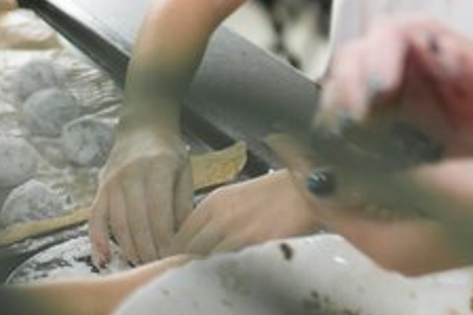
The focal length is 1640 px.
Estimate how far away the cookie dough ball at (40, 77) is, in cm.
118.5
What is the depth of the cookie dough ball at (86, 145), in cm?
105.0
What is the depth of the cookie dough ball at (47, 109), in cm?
111.0
